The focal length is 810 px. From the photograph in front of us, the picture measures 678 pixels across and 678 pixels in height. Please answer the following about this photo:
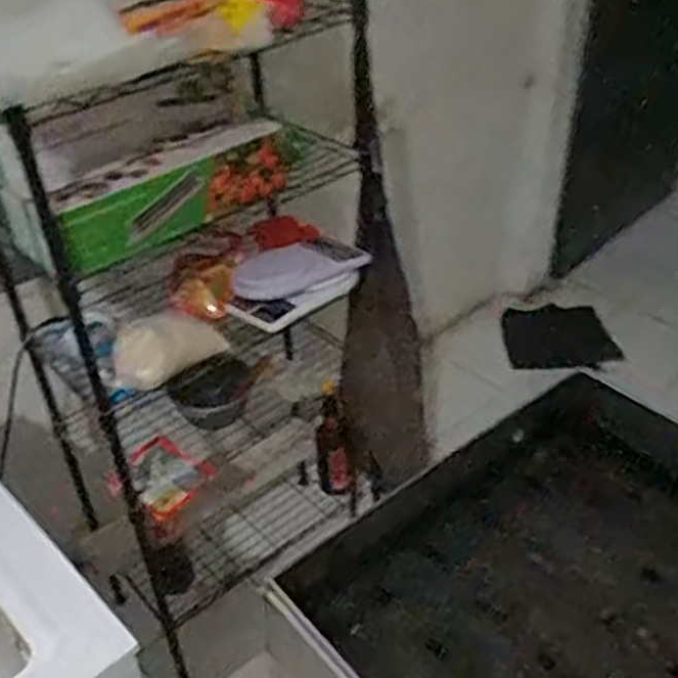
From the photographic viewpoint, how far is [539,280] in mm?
2401

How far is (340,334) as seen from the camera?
1.600 m

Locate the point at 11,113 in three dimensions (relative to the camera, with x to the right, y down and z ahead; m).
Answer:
(-0.364, -0.251, 0.890)

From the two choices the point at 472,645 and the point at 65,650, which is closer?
the point at 472,645

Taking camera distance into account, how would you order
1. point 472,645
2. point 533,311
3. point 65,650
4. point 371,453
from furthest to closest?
point 533,311 > point 371,453 > point 65,650 > point 472,645

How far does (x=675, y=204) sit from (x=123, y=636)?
1.623 metres

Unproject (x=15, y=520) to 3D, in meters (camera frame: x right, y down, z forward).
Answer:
(-0.381, 0.214, 0.935)

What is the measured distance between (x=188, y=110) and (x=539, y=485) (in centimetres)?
74.6

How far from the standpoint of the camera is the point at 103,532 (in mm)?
1627

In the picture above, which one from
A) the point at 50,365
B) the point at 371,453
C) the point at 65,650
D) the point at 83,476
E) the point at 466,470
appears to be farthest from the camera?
the point at 371,453

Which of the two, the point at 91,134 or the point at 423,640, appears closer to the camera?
the point at 423,640

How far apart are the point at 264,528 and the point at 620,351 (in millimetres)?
1322

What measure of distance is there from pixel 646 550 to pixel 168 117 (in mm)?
839

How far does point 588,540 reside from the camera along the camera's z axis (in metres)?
0.701

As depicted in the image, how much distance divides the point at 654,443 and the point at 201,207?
70.0cm

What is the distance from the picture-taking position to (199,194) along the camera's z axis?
1.128m

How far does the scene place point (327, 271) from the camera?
4.332 feet

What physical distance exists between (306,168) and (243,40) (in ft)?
1.000

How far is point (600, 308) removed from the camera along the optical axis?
2.421 metres

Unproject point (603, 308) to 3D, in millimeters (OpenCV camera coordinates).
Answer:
(777, -89, 2417)

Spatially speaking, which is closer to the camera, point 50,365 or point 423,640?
point 423,640

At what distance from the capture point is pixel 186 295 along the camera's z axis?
134.3cm

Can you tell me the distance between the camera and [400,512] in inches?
28.55
